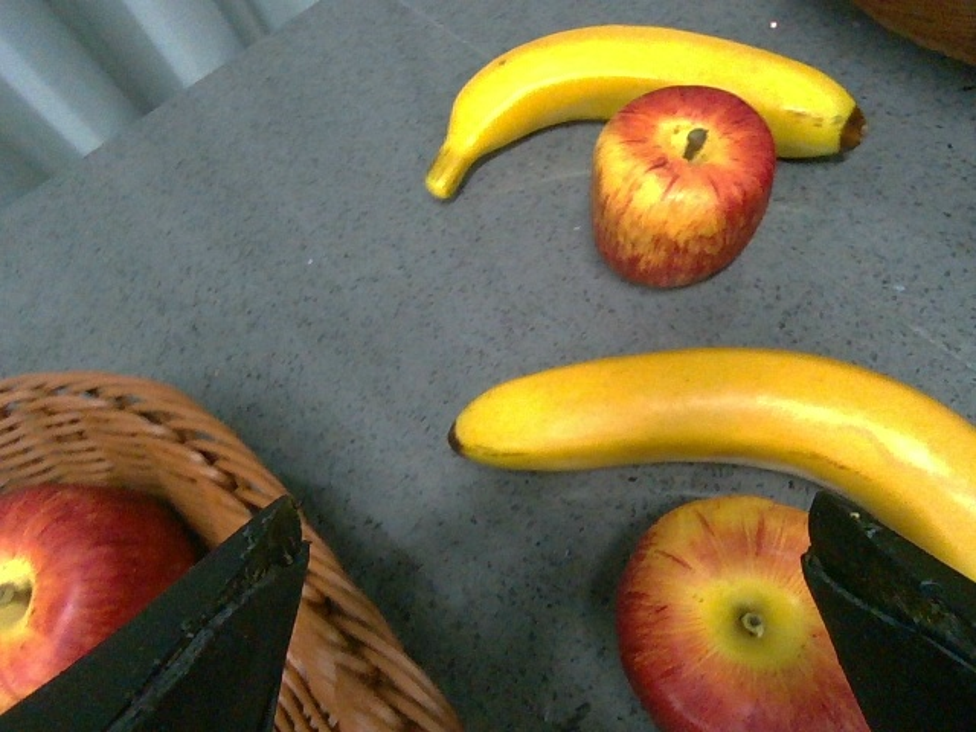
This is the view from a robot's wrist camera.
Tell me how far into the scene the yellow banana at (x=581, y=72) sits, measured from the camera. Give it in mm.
The camera is 287 mm from the yellow banana at (x=581, y=72).
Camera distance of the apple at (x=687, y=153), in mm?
Somewhere near 217 mm.
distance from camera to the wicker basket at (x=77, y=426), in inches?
About 8.4 in.
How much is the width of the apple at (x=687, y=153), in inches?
2.5 in or so.
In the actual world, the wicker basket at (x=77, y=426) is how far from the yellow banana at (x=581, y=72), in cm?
It's about 26.0 cm.
